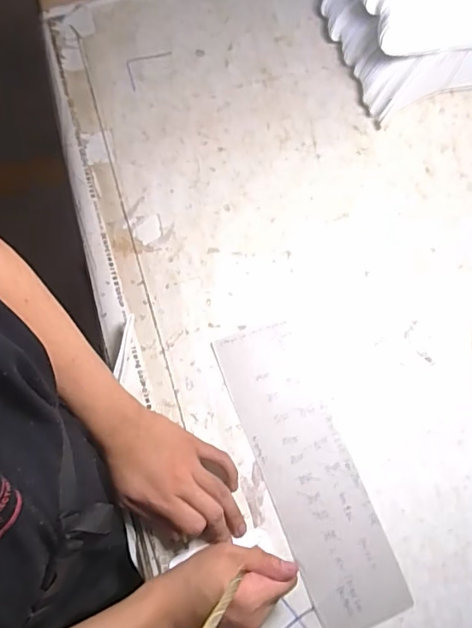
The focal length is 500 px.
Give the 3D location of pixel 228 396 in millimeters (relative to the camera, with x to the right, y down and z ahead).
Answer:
(-9, 91, 530)

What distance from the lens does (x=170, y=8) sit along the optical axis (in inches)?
26.97

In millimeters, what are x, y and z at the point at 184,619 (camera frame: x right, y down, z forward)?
(-45, 265, 406)

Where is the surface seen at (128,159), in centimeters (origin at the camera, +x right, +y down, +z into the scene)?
(-12.9, -18.2, 62.0)

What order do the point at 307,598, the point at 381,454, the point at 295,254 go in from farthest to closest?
the point at 295,254 → the point at 381,454 → the point at 307,598

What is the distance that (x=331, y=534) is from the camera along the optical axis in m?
0.488

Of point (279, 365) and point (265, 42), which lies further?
point (265, 42)

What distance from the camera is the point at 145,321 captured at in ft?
1.822

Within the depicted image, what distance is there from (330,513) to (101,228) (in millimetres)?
407

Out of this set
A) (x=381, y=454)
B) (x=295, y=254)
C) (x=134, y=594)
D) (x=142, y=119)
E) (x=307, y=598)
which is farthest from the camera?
(x=142, y=119)

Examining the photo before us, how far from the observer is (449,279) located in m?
0.583

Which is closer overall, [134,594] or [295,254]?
[134,594]

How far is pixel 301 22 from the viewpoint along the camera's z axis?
2.254 ft

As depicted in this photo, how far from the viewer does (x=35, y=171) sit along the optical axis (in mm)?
1663

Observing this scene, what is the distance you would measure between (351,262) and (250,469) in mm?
256

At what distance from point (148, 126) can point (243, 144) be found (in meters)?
0.120

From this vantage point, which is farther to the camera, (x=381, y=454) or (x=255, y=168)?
(x=255, y=168)

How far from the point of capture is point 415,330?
554 millimetres

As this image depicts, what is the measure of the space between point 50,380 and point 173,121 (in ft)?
1.313

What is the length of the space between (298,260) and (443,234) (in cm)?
17.2

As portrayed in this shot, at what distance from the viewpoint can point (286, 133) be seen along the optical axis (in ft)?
2.063

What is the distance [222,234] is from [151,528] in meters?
0.333

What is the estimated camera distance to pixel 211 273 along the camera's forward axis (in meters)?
0.578
